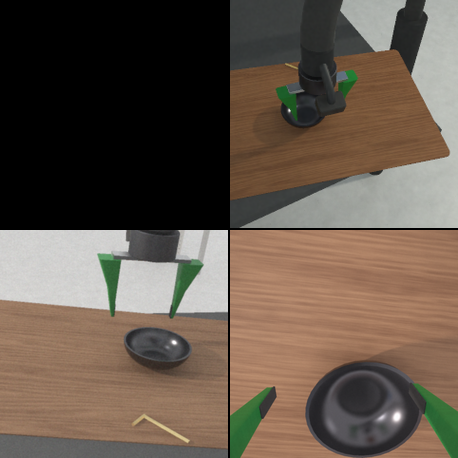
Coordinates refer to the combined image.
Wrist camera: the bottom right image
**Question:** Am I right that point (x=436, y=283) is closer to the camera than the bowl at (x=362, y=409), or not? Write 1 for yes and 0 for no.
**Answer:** 1

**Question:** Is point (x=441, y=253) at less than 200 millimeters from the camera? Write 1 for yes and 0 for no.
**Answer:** 1

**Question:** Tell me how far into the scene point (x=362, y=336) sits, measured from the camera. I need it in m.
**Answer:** 0.150 meters.

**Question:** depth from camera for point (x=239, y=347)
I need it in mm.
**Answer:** 151 millimeters.

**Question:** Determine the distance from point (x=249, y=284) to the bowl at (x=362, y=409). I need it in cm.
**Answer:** 15.5 centimeters.

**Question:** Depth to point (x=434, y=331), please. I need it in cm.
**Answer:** 15.0 centimeters.

